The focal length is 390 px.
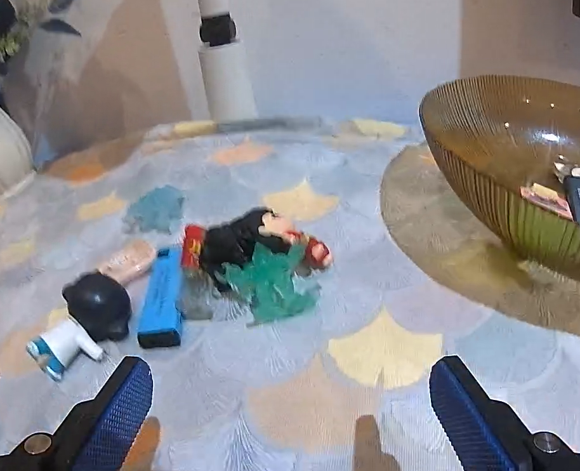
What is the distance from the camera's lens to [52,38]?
1.414 ft

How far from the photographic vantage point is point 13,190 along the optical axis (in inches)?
16.21

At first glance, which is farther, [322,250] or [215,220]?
[215,220]

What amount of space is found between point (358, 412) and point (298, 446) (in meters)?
0.031

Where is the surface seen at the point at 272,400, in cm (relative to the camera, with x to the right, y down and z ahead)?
(-0.8, 7.6, 17.0)

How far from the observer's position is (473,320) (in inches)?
7.42

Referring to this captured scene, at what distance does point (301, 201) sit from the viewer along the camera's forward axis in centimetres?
30.0

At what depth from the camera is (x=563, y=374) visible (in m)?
0.149

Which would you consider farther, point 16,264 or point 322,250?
point 16,264

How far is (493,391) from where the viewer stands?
0.502 ft

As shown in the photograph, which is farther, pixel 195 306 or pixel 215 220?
pixel 215 220

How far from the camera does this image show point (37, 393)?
0.589ft

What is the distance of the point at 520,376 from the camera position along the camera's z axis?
6.14 inches

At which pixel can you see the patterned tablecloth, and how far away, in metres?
(379, 377), 0.173 metres

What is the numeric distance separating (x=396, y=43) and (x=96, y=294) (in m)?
0.381

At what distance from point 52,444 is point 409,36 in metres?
0.447

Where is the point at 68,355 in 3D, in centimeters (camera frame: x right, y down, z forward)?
(-12.5, 6.6, 18.8)

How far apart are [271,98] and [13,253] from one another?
33.2cm
